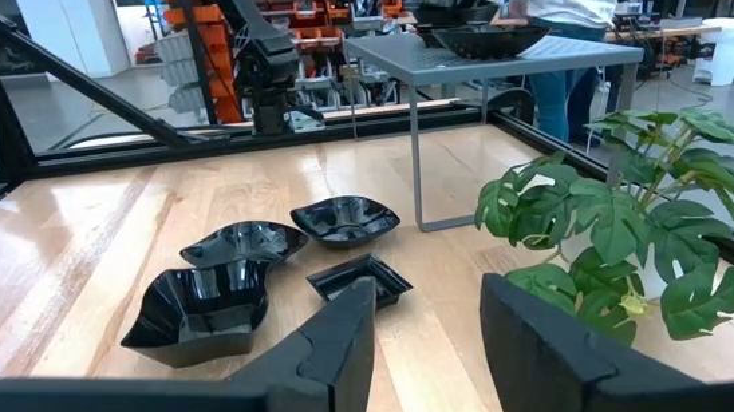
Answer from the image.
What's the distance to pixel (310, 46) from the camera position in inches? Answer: About 83.8 inches.
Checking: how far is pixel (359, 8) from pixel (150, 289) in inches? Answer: About 80.7 inches, straight-line.
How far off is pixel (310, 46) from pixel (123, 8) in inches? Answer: That's roughly 127.1 inches.
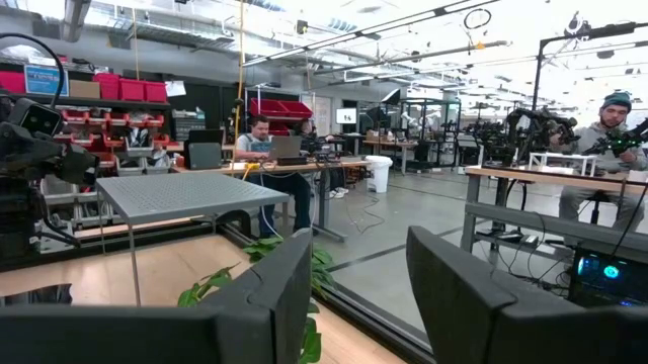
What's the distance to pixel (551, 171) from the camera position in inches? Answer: About 80.8 inches.
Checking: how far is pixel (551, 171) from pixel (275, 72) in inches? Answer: About 151.9 inches, straight-line.
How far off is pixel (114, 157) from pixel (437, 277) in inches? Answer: That's roughly 89.1 inches.
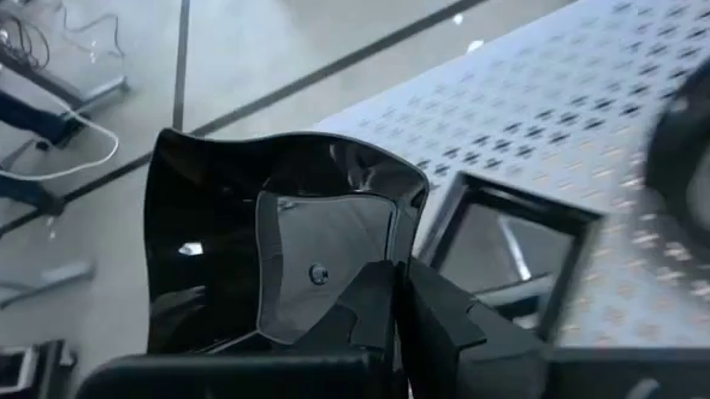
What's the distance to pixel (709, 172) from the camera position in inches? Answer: About 6.0 inches.
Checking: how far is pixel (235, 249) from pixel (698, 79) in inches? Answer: About 7.8 inches, straight-line.
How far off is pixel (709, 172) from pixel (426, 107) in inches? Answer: That's roughly 5.0 inches.
